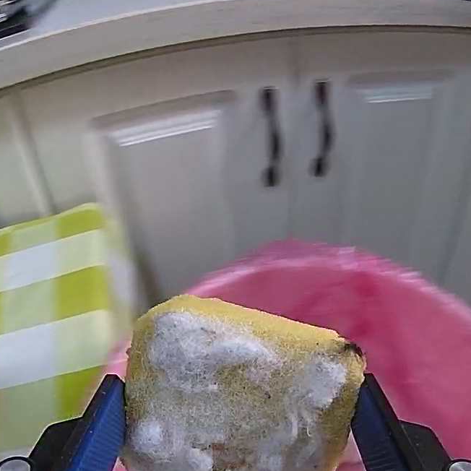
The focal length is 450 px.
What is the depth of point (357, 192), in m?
0.589
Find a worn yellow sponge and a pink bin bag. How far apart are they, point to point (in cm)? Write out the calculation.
Worn yellow sponge: at (240, 402), depth ≈ 10.5 cm
Pink bin bag: at (445, 370), depth ≈ 26.1 cm
Difference across the image ≈ 13.6 cm
Depth difference = 26.1 - 10.5 = 15.6 cm
Straight-line distance = sqrt(difference across the image^2 + depth difference^2) = sqrt(13.6^2 + 15.6^2) = 20.7 cm
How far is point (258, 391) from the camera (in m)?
0.106
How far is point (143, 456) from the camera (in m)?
0.103
